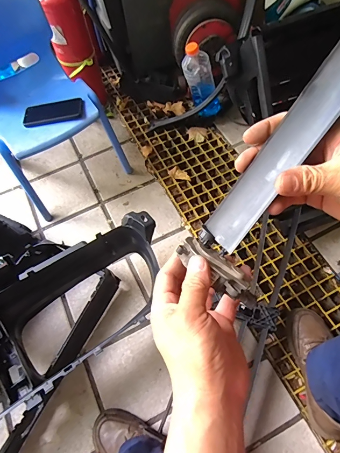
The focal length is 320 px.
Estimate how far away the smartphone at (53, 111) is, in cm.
88.5
